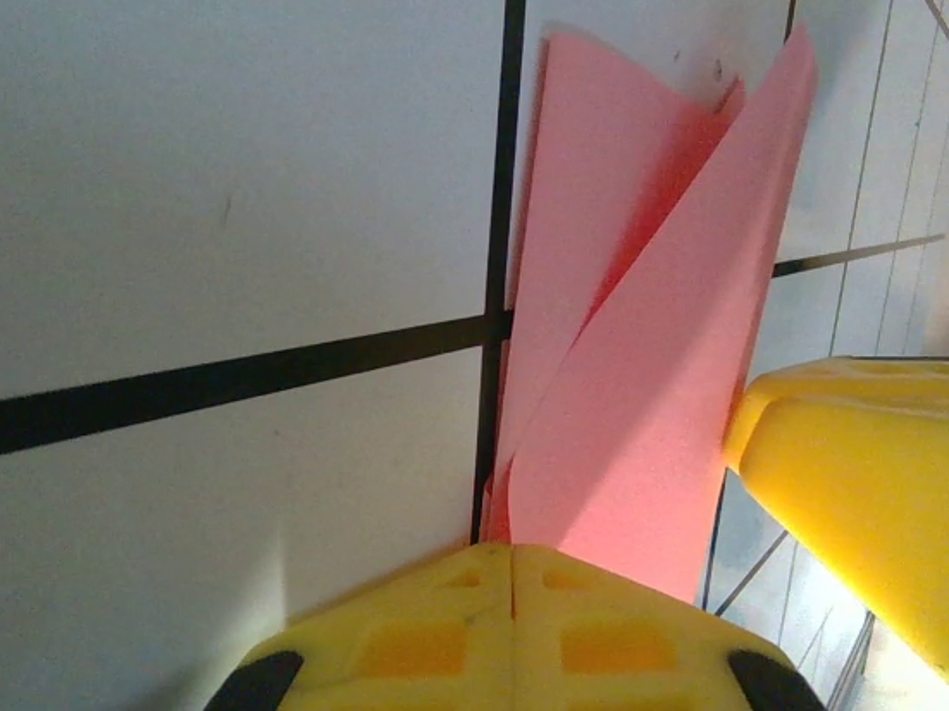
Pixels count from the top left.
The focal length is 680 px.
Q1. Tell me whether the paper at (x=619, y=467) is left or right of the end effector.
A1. Right

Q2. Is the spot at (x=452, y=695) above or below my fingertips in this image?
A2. Below

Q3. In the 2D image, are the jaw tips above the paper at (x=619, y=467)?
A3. No

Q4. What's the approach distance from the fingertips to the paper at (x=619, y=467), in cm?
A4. 2.5 centimetres

